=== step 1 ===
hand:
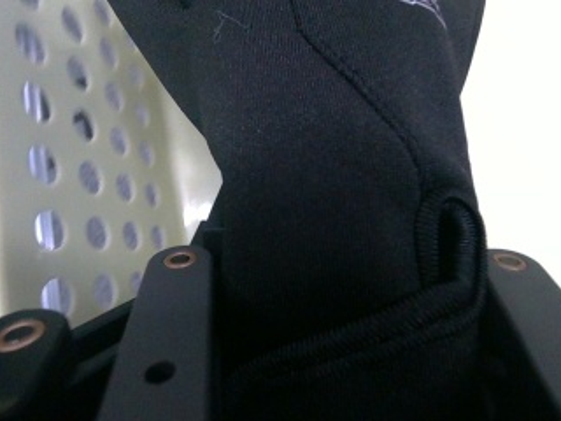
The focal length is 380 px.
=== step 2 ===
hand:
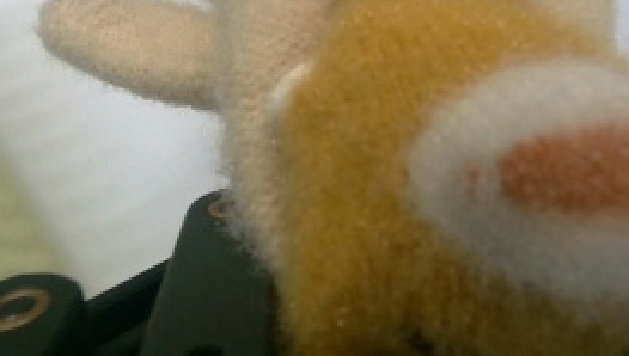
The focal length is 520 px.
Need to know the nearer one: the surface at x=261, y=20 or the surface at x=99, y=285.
The surface at x=261, y=20.

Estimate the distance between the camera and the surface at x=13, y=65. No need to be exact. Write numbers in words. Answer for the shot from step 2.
Ten inches.

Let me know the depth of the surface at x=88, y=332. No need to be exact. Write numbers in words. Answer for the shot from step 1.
Three inches.

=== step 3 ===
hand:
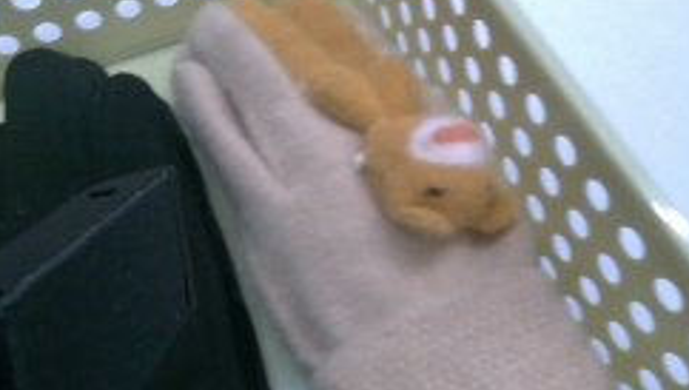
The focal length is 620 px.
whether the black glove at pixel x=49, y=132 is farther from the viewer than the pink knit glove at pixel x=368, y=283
Yes.

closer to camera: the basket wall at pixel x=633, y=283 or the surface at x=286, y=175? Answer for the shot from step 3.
The basket wall at pixel x=633, y=283.

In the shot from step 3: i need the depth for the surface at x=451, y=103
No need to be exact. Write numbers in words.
Eight inches.

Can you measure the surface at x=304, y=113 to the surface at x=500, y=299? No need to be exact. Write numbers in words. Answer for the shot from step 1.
Two inches.

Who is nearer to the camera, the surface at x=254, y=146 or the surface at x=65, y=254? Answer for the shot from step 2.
The surface at x=254, y=146.

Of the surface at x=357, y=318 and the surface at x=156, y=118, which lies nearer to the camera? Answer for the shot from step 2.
The surface at x=357, y=318.

